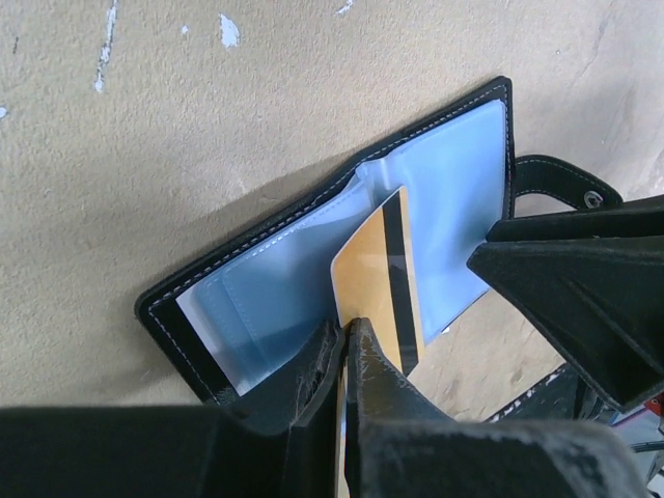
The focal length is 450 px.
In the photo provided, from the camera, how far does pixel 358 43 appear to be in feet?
0.447

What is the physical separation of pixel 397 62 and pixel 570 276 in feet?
0.322

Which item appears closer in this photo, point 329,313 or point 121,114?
point 121,114

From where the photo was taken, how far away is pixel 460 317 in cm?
22.6

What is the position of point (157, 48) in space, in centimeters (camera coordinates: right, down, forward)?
(-4.1, -4.7, 10.8)

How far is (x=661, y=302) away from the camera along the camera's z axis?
138mm

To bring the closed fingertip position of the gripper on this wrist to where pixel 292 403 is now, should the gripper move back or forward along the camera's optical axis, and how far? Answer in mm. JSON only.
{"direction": "back", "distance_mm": 70}

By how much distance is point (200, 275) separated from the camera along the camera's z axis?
0.131 meters

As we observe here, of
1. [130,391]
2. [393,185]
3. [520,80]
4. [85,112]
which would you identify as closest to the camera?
[85,112]

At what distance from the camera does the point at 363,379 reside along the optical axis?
0.295ft

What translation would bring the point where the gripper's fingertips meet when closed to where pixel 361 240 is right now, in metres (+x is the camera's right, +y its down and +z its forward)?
(0.005, -0.029, 0.005)

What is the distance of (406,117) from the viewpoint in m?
0.157

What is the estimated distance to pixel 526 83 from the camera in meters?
0.188

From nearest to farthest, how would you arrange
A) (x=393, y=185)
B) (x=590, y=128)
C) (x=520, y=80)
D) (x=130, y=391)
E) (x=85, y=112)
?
1. (x=85, y=112)
2. (x=130, y=391)
3. (x=393, y=185)
4. (x=520, y=80)
5. (x=590, y=128)

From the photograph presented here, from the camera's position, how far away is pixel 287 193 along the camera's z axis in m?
0.142

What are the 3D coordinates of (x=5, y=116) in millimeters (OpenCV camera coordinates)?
(-67, -27, 98)

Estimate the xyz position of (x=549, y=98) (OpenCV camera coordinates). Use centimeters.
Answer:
(10.2, -7.1, 20.0)

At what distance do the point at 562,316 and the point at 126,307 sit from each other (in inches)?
5.96

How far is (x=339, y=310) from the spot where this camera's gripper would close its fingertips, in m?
0.008

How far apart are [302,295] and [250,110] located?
0.062 m

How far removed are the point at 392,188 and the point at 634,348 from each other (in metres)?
0.101

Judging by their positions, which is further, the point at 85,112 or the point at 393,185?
the point at 393,185

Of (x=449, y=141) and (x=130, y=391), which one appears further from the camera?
(x=449, y=141)

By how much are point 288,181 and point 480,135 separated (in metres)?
0.084

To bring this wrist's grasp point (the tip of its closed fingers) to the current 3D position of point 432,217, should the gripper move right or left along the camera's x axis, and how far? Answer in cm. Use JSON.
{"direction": "right", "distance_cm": 3.5}

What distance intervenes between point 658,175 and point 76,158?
36.7 centimetres

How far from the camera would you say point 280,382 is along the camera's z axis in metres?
0.090
